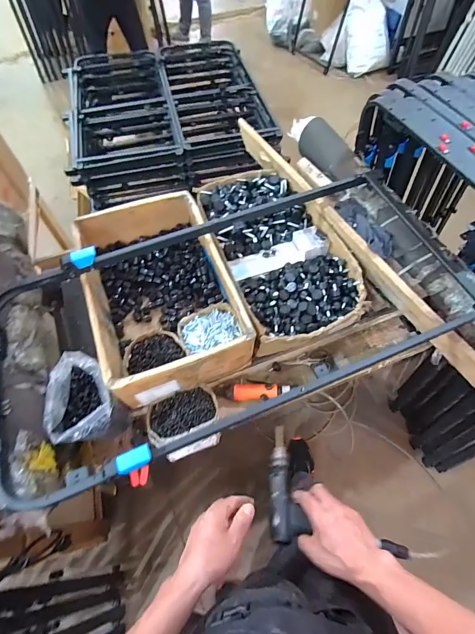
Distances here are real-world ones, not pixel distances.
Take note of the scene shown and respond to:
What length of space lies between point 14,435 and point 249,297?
0.60 meters

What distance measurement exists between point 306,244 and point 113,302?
0.60 meters

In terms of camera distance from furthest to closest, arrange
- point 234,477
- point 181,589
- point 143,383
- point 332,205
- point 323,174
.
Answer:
point 234,477
point 323,174
point 332,205
point 143,383
point 181,589

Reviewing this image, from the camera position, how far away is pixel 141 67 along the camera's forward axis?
2.15 meters

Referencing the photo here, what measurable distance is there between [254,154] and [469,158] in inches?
26.61

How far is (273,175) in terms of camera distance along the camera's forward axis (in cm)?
103.8

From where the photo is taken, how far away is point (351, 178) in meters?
0.92

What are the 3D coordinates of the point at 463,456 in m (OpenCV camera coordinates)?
(0.822, 0.506, 1.180)

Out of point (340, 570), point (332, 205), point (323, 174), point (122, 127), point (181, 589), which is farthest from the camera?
point (122, 127)

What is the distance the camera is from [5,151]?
3.649ft

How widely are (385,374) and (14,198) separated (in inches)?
64.99

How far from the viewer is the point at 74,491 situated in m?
0.56

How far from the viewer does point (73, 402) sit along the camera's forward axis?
2.468ft

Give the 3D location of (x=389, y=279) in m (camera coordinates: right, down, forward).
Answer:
(0.395, -0.097, 0.843)

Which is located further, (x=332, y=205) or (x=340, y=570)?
(x=332, y=205)

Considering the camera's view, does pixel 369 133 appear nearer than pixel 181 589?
No

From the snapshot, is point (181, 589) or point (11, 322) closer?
point (181, 589)

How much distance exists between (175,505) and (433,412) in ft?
3.57

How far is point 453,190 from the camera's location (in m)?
1.36

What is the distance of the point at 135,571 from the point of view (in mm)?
1207

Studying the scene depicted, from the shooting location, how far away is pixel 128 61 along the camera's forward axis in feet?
6.93

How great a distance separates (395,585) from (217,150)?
1.74 m

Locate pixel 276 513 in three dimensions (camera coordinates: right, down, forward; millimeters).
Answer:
(69, 349, 576)
